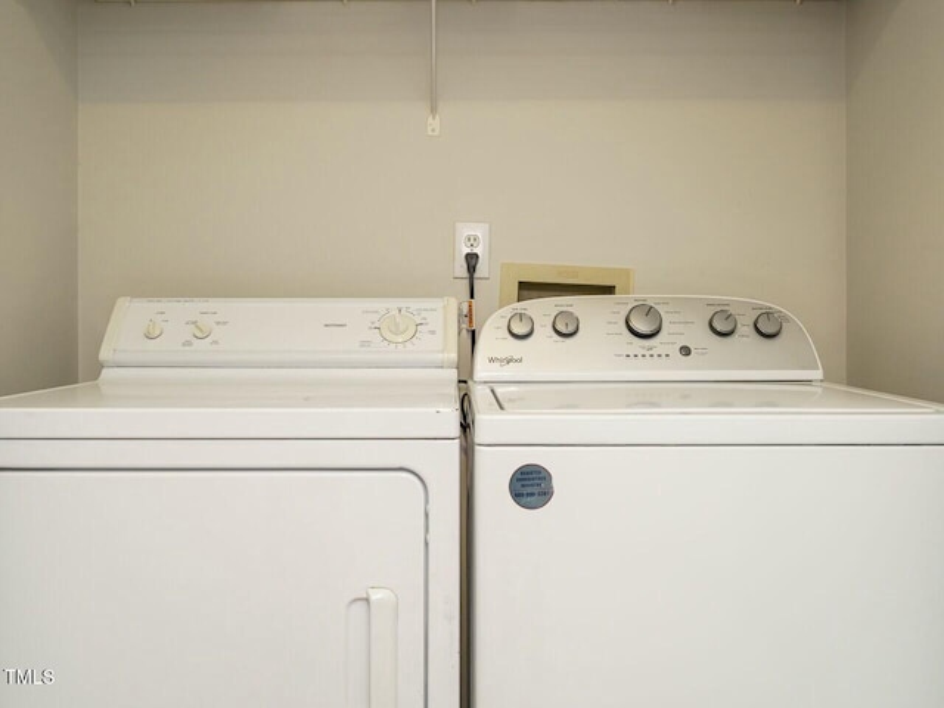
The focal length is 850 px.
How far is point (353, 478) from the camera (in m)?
1.071
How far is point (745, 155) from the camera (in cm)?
170.5
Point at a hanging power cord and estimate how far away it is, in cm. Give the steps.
Location: (472, 291)
Endpoints: (471, 251), (472, 353)
Apparent span = √((472 − 471)² + (353 − 251)²) = 102 px
Physical span ≈ 20.0 cm
Depth = focal length × physical span ÷ apparent span = 850 × 20.0 ÷ 102 = 166.7 cm
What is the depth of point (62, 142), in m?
1.631
